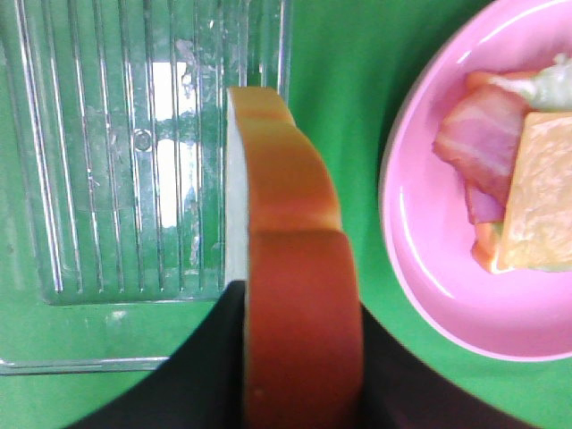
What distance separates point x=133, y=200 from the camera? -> 233 millimetres
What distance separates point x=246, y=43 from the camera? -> 212 millimetres
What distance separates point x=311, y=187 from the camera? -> 93 millimetres
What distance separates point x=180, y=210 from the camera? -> 238 millimetres
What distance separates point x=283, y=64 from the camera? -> 218 millimetres
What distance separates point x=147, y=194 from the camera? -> 233 millimetres
